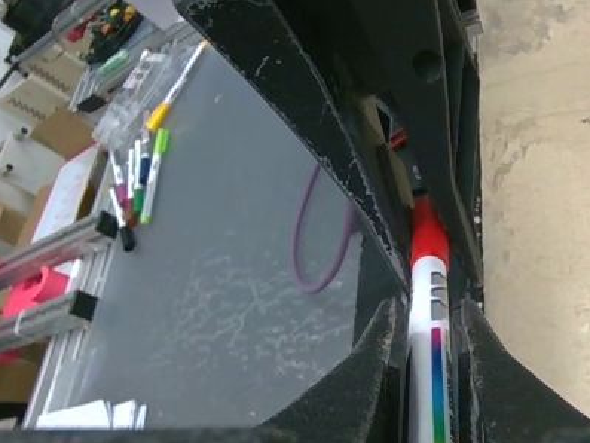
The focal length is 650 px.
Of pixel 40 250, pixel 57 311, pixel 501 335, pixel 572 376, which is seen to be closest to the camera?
pixel 572 376

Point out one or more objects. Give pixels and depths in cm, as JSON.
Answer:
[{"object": "white barrel", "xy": [431, 384], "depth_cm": 12.3}]

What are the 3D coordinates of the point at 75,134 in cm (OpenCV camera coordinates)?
(-75.2, -30.4, 251.4)

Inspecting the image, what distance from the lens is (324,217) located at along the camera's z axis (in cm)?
58.4

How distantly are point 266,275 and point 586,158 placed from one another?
12.07 inches

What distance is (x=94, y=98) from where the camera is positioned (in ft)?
4.40

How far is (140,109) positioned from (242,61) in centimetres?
77.7

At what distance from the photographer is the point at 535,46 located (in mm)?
500

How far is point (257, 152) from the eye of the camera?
0.72 m

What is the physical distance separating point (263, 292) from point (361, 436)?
0.53 m

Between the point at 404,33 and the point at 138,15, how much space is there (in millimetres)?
1236

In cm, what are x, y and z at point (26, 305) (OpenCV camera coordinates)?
(-34.1, 11.1, 93.4)

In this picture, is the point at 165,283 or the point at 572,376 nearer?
the point at 572,376

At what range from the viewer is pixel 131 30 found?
1312 millimetres

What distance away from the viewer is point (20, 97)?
294.6 centimetres

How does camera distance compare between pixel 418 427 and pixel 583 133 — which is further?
pixel 583 133

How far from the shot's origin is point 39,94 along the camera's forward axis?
2.88 meters

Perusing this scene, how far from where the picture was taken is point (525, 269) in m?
0.41
